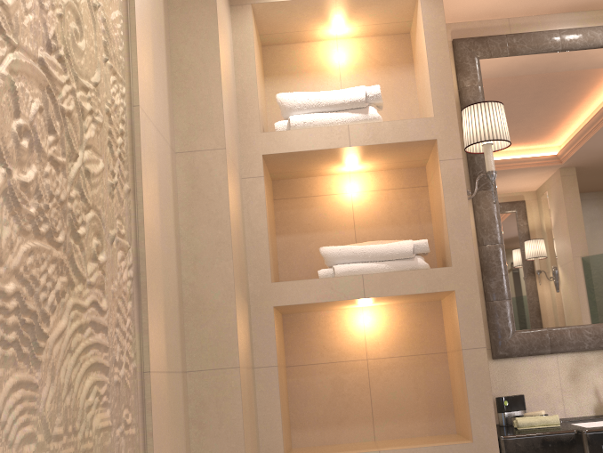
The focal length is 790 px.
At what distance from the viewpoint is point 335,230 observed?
3040 millimetres

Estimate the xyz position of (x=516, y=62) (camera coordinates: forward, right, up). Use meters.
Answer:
(3.23, 0.89, 0.68)

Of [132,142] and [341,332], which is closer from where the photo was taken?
[132,142]

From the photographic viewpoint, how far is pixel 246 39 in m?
2.80

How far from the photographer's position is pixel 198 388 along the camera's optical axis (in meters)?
2.22

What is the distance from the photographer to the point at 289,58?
3178 millimetres

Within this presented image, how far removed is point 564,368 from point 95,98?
214 cm

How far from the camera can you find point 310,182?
308 centimetres

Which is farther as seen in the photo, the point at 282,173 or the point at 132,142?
the point at 282,173

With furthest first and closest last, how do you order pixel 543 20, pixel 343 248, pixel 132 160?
pixel 543 20 > pixel 343 248 > pixel 132 160

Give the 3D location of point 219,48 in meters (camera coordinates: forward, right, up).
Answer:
(2.40, -0.25, 0.54)

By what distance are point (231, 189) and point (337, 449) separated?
3.19 ft

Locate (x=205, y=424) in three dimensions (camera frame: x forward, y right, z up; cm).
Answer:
(220, -26, -55)

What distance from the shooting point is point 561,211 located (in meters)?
3.11

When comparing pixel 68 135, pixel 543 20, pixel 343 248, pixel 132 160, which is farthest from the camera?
pixel 543 20

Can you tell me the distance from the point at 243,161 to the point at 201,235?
19.5 inches

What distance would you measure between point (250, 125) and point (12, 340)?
5.58 ft

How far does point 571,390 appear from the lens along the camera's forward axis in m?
3.00

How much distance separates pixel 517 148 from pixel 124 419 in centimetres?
208

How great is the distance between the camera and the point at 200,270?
89.9 inches

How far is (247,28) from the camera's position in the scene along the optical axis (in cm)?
281

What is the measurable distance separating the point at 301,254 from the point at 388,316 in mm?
402

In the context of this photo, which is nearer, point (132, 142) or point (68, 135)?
point (68, 135)
